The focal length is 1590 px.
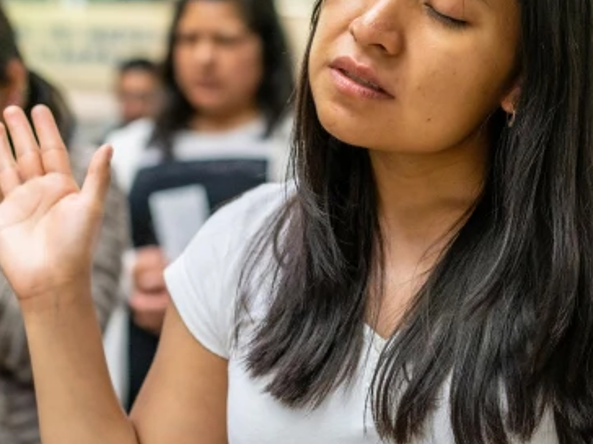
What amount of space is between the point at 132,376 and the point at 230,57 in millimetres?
875

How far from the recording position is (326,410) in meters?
1.59

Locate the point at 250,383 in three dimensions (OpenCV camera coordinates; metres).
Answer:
(-0.05, 0.17, 1.65)

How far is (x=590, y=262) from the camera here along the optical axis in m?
1.58

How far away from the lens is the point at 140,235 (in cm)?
347

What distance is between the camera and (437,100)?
1.57 m

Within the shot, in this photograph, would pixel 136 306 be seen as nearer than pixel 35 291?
No

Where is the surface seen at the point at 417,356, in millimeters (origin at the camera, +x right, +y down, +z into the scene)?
(120, 134, 1571)

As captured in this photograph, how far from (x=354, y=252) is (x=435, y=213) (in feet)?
0.32

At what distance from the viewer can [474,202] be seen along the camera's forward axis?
169 centimetres

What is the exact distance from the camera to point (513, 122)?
162 cm

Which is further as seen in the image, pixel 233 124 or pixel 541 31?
pixel 233 124

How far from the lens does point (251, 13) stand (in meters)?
3.90

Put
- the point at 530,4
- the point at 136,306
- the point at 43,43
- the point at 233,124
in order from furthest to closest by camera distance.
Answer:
1. the point at 43,43
2. the point at 233,124
3. the point at 136,306
4. the point at 530,4

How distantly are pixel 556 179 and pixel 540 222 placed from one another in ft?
0.15

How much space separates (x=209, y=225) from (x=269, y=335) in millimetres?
210

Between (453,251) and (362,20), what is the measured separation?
269 mm

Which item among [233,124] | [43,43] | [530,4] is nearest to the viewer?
[530,4]

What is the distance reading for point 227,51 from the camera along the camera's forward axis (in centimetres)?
384

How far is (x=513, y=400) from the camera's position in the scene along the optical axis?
1.53m

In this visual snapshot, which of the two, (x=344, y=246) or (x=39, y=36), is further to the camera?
(x=39, y=36)

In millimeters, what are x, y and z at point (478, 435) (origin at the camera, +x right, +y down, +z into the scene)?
(174, 205, 1523)

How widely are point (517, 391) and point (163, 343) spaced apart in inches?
16.9
